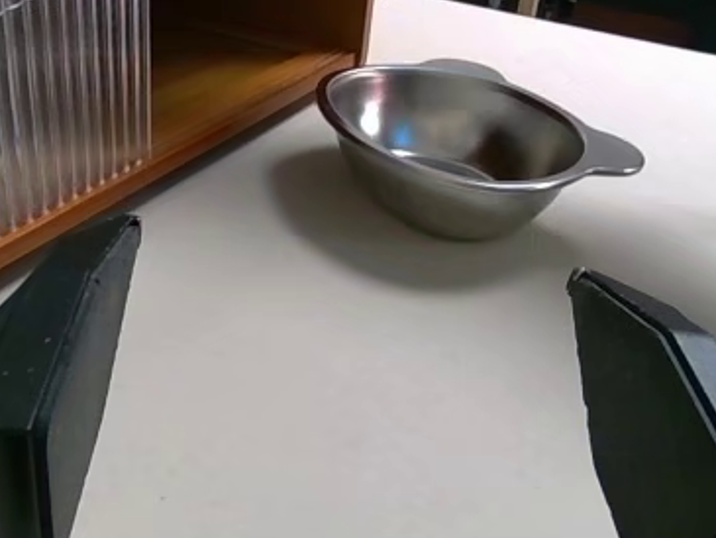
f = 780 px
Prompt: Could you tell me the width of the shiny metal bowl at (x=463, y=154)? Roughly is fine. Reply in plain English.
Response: The span of the shiny metal bowl at (x=463, y=154) from edge to edge is 12 centimetres.

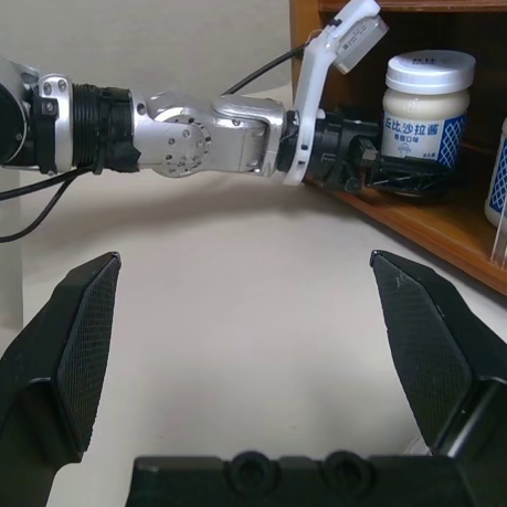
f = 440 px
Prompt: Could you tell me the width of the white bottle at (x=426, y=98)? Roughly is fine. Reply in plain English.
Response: The span of the white bottle at (x=426, y=98) from edge to edge is 5 centimetres.

